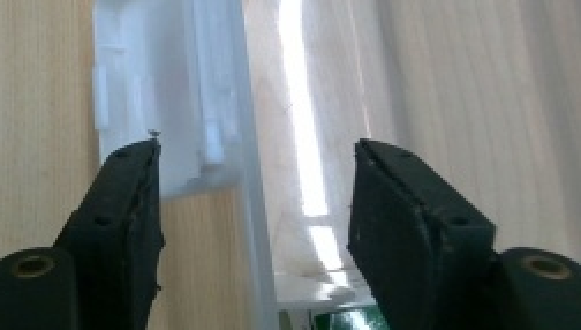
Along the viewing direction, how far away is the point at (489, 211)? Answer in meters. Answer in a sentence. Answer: The range from the camera to the point at (489, 211) is 0.220 m.
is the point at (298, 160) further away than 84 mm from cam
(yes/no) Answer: yes
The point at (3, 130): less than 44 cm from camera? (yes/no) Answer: yes
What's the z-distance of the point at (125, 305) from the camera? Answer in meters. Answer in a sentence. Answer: From the viewpoint of this photo, the point at (125, 305) is 0.072 m away.
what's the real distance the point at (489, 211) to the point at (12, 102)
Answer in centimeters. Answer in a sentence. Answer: From the point at (489, 211) to the point at (12, 102) it is 20.1 cm.
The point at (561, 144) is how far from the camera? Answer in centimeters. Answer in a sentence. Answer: The depth of the point at (561, 144) is 23.2 cm.
